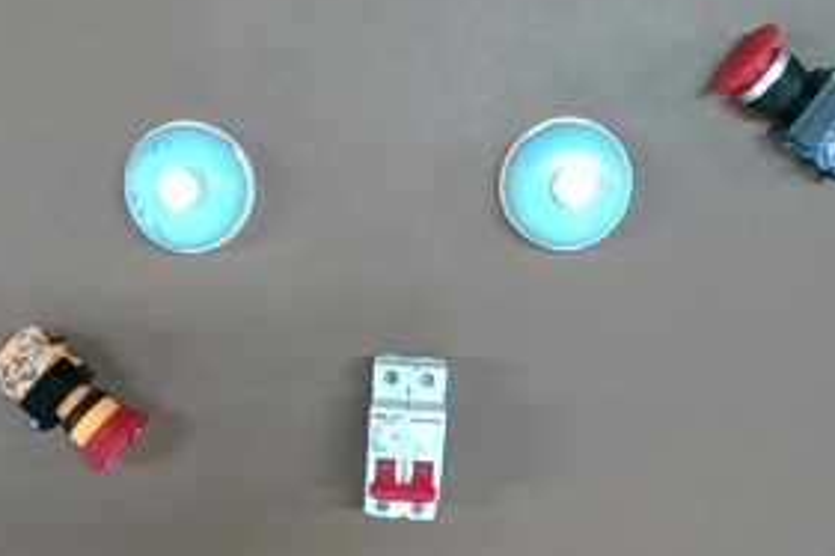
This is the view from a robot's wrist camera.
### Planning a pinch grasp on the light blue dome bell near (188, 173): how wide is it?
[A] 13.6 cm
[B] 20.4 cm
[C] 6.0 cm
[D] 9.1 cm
[C] 6.0 cm

